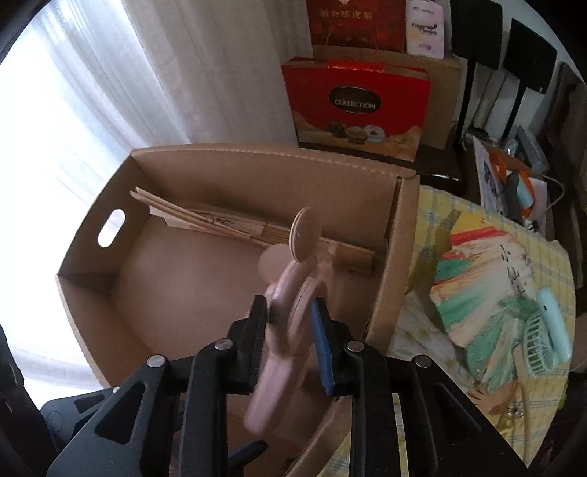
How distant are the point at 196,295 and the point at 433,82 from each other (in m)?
0.629

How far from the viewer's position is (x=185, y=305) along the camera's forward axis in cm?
24.5

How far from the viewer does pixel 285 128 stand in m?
0.413

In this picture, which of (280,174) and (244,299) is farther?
(244,299)

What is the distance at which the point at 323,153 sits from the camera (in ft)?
0.500

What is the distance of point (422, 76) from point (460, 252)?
378 mm

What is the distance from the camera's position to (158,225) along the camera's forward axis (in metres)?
0.322

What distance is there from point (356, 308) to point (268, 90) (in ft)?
1.179

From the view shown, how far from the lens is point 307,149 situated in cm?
15.7

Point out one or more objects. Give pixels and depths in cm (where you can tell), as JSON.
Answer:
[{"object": "open painted paper fan", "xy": [488, 294]}, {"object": "red gift box", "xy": [356, 106], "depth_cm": 42.2}, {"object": "mint hand-held fan", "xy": [547, 330]}, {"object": "yellow checked cloth", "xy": [433, 205], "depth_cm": 23.3}, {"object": "cardboard box", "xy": [257, 168], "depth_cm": 18.8}]

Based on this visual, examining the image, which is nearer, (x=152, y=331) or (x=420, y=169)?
(x=152, y=331)

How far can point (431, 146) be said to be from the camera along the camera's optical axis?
0.508 metres

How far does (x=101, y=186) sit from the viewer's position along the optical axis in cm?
25.3

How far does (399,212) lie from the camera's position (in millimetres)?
117

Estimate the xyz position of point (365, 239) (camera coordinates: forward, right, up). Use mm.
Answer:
(202, 72, 4)

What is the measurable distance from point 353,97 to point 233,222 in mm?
386

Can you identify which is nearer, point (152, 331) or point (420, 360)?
point (420, 360)

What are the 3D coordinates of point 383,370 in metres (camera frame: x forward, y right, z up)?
(0.061, 0.031, -0.042)
